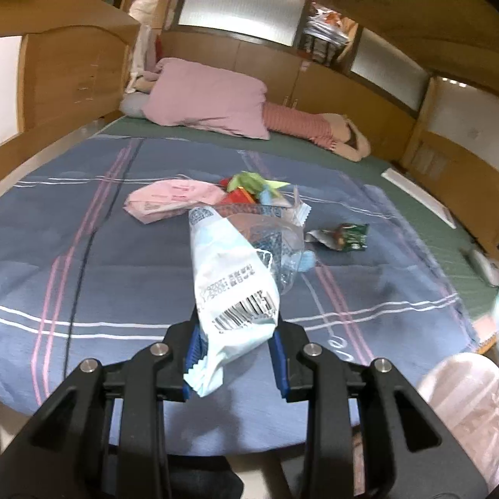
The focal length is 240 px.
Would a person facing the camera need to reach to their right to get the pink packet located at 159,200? Yes
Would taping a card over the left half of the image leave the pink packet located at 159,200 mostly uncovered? No
